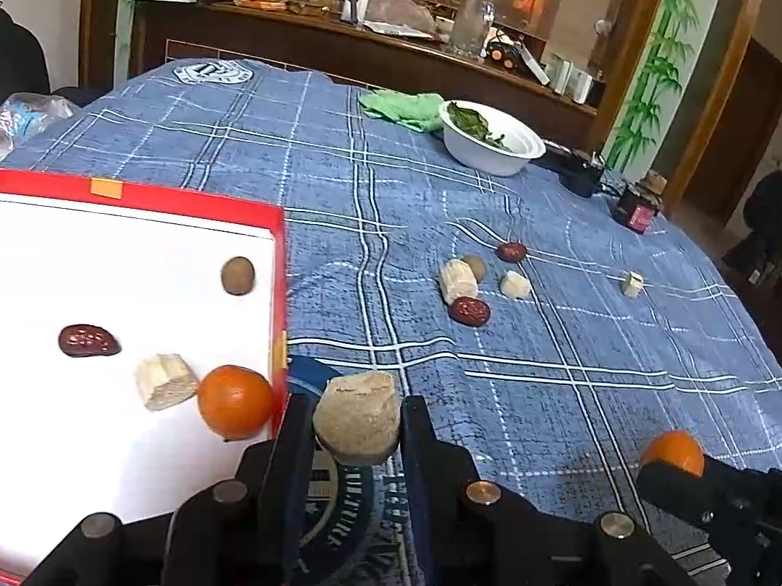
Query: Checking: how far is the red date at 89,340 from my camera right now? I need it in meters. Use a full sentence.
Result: Looking through the camera, the red date at 89,340 is about 0.182 m away.
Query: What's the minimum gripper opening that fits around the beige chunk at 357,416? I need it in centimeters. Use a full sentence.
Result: Measured across, the beige chunk at 357,416 comes to 2.2 cm.
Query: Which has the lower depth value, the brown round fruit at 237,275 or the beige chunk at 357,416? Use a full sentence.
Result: Of the brown round fruit at 237,275 and the beige chunk at 357,416, the lower depth value goes to the beige chunk.
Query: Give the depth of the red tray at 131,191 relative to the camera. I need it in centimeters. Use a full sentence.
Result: The z-distance from the camera to the red tray at 131,191 is 26.8 cm.
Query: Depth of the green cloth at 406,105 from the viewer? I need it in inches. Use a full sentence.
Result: The green cloth at 406,105 appears at a camera distance of 23.2 in.
